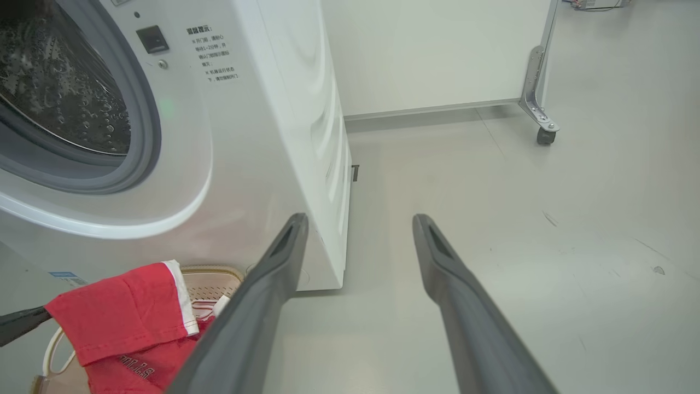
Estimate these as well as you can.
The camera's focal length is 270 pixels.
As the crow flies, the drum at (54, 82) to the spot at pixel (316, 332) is 65cm.
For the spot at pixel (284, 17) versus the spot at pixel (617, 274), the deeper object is the spot at pixel (617, 274).
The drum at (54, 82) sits 46cm from the camera.
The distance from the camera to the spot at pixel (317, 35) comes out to 49cm.
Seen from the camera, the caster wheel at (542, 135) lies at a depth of 73cm.
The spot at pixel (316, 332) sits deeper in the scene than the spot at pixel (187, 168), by 14cm.
